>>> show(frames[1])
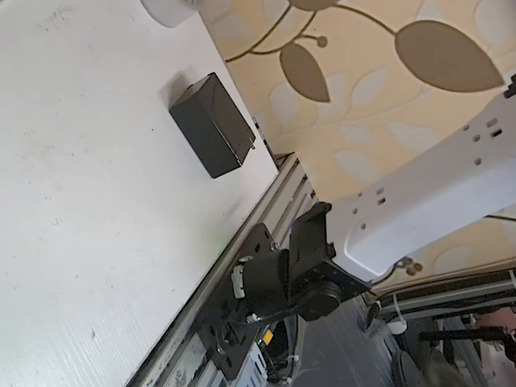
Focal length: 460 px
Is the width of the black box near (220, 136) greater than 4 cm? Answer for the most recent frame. yes
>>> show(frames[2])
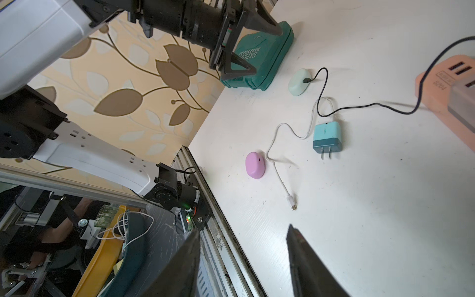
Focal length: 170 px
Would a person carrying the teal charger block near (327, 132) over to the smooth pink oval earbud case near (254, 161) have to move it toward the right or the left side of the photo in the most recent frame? left
